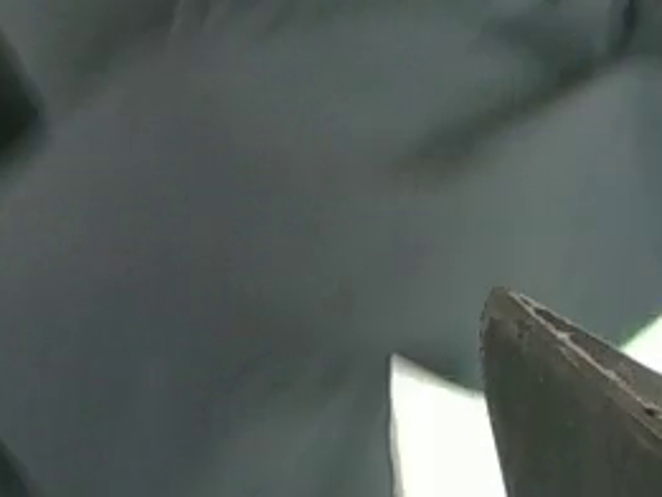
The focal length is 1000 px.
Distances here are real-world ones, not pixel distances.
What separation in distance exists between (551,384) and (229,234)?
0.168 metres

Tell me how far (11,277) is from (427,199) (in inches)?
4.88

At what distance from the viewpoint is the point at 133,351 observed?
0.275 m

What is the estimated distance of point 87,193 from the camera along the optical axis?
27.5 centimetres

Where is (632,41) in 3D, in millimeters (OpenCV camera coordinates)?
(100, -70, 344)

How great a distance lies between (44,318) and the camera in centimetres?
26.8

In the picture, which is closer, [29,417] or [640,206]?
[29,417]

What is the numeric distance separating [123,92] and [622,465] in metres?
0.213

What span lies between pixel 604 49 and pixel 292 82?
113mm

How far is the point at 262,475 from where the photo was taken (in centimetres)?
28.8

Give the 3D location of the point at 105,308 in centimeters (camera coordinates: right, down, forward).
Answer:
(-6.3, 1.7, 27.3)

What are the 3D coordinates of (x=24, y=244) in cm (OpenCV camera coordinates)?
(-8.6, -0.1, 27.0)

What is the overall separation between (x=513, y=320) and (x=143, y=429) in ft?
0.525

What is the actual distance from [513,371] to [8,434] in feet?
0.565

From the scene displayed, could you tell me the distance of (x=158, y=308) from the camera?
10.90 inches

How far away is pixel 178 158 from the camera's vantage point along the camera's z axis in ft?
0.922

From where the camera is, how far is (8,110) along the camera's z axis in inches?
12.48

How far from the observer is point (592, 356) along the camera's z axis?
122 millimetres

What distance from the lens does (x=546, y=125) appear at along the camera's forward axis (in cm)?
31.7
